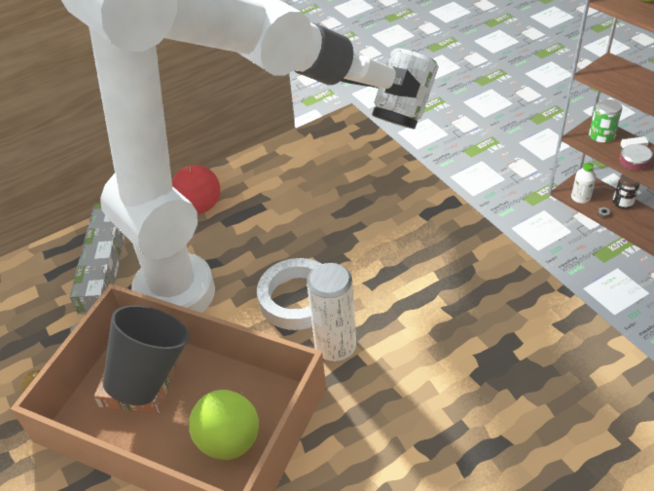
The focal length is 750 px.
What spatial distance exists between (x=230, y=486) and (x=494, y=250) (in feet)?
1.600

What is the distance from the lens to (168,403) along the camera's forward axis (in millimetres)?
922

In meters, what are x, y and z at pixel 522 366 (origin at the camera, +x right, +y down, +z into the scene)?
(0.239, 0.149, 0.932)

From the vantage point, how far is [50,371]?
0.887 m

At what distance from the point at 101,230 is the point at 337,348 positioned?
0.406m

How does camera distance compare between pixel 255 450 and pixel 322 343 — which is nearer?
pixel 255 450

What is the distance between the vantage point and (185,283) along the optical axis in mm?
997

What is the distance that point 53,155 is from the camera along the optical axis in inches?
53.50

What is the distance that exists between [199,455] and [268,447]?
0.395 feet

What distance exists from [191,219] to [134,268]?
0.694 feet

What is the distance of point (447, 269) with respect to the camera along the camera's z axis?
3.440 ft

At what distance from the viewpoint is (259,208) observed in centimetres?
115.7

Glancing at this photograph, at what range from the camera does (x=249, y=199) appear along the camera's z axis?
1.174 meters

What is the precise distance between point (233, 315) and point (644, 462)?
0.528 m

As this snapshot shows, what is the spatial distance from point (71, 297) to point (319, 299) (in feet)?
1.198

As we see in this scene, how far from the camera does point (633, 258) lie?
2263 millimetres

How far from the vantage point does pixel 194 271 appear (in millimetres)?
1029

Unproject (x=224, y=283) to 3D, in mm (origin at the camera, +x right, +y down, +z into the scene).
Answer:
(-144, 54, 1056)

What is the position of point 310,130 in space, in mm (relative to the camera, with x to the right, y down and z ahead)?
(-28, -197, 1285)
